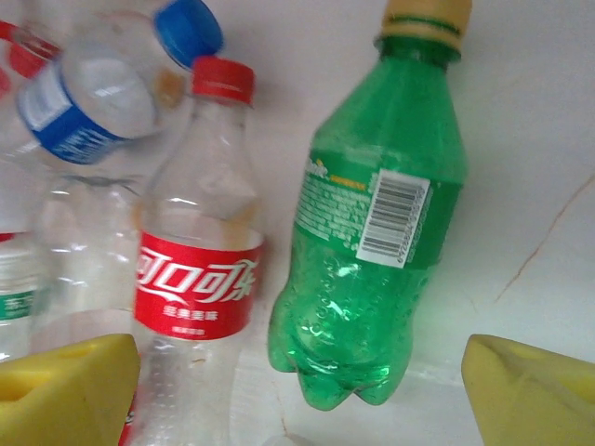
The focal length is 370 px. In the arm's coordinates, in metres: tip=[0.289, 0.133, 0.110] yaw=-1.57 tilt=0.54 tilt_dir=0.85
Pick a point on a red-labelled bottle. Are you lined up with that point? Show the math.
Red-labelled bottle: pixel (198, 279)
Where the gripper would land: (348, 303)
Offset right in the picture ≈ -0.070 m
Offset up in the picture ≈ 0.000 m
Picture right, in the arm's axes = (cos(yaw), sin(yaw)) = (cos(-1.57), sin(-1.57)) = (0.001, -1.000)
Picture up, in the arm's axes = (-sin(yaw), cos(yaw)) = (1.000, 0.001)
Move = offset right · picture right + offset up · picture up = -0.070 · (0.001, -1.000) + 0.000 · (1.000, 0.001) = (0.000, 0.070) m
New position = tip + move = (0.289, 0.133) + (0.000, 0.070) = (0.289, 0.203) m
Distance to move = √(0.000² + 0.070²) = 0.070 m
Lined up (within 0.02 m)? 0.070 ≥ 0.02, so no
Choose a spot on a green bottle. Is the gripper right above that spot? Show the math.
Green bottle: pixel (373, 251)
Where the gripper would land: (348, 303)
Offset right in the picture ≈ 0.009 m
Offset up in the picture ≈ 0.021 m
Picture right, in the arm's axes = (cos(yaw), sin(yaw)) = (cos(-1.57), sin(-1.57)) = (0.001, -1.000)
Picture up, in the arm's axes = (-sin(yaw), cos(yaw)) = (1.000, 0.001)
Move = offset right · picture right + offset up · picture up = 0.009 · (0.001, -1.000) + 0.021 · (1.000, 0.001) = (0.021, -0.009) m
New position = tip + move = (0.289, 0.133) + (0.021, -0.009) = (0.310, 0.124) m
Distance to move = √(0.021² + (-0.009)²) = 0.023 m
Lined up (within 0.02 m)? 0.023 ≥ 0.02, so no
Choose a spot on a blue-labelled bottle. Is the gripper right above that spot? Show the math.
Blue-labelled bottle: pixel (83, 111)
Where the gripper would land: (348, 303)
Offset right in the picture ≈ -0.143 m
Offset up in the picture ≈ 0.078 m
Picture right, in the arm's axes = (cos(yaw), sin(yaw)) = (cos(-1.57), sin(-1.57)) = (0.001, -1.000)
Picture up, in the arm's axes = (-sin(yaw), cos(yaw)) = (1.000, 0.001)
Move = offset right · picture right + offset up · picture up = -0.143 · (0.001, -1.000) + 0.078 · (1.000, 0.001) = (0.078, 0.143) m
New position = tip + move = (0.289, 0.133) + (0.078, 0.143) = (0.367, 0.276) m
Distance to move = √(0.078² + 0.143²) = 0.163 m
Lined up (within 0.02 m)? 0.163 ≥ 0.02, so no
